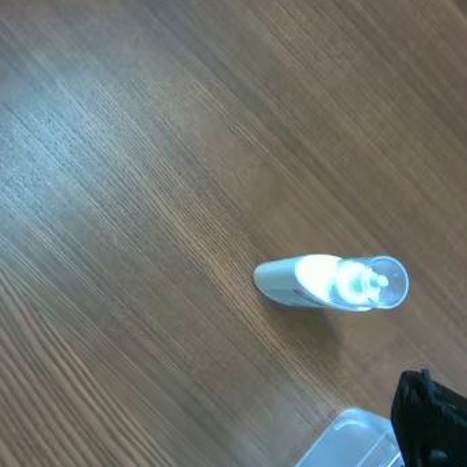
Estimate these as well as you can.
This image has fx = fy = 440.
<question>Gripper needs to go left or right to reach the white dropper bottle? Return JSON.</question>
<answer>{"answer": "right"}</answer>
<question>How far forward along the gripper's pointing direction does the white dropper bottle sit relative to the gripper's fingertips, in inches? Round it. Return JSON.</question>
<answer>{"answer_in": 7}</answer>
